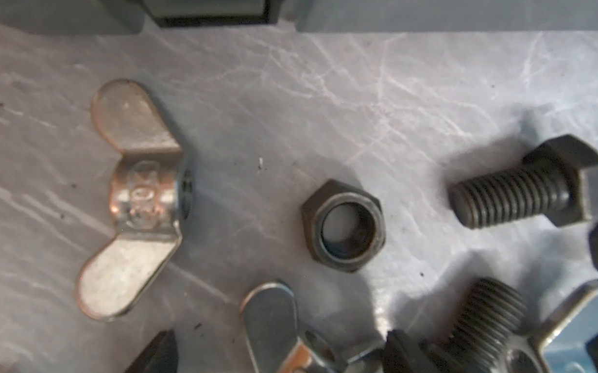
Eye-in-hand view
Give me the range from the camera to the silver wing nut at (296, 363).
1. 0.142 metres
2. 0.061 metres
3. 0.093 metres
3

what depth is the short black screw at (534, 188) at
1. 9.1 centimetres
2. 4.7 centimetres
1

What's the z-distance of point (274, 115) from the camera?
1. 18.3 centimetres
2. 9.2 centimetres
2

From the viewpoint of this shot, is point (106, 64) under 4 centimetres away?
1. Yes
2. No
2

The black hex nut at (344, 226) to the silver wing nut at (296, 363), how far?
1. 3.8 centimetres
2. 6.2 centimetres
1

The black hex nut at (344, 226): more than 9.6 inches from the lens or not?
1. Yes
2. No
2

